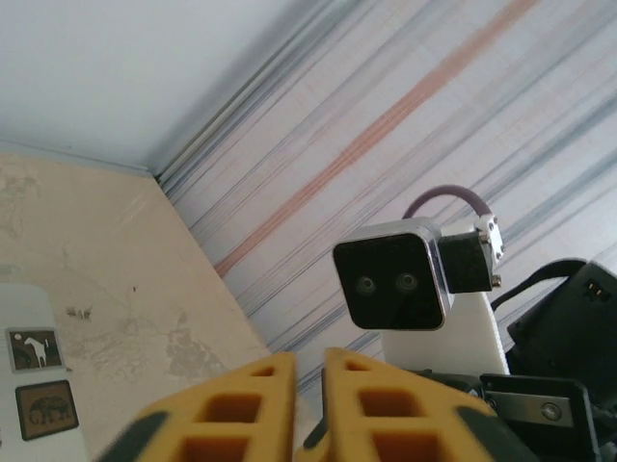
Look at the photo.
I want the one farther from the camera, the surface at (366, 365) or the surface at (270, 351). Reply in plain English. Between the surface at (366, 365) and the surface at (270, 351), the more distant from the lens is the surface at (270, 351).
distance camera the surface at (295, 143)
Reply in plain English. The camera is separated from the surface at (295, 143) by 77.9 cm.
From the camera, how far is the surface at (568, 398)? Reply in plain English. The distance between the lens and the surface at (568, 398) is 13.0 cm.
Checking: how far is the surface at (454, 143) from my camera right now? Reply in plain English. In this image, the depth of the surface at (454, 143) is roughly 68.3 cm.
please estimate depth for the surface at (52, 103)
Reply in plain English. Measured from the camera, the surface at (52, 103) is 61.5 cm away.
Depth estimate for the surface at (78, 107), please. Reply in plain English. The image puts the surface at (78, 107) at a depth of 65.3 cm.
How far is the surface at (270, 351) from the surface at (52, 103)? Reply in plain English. Measured in 3D, the distance from the surface at (270, 351) to the surface at (52, 103) is 60.5 cm.
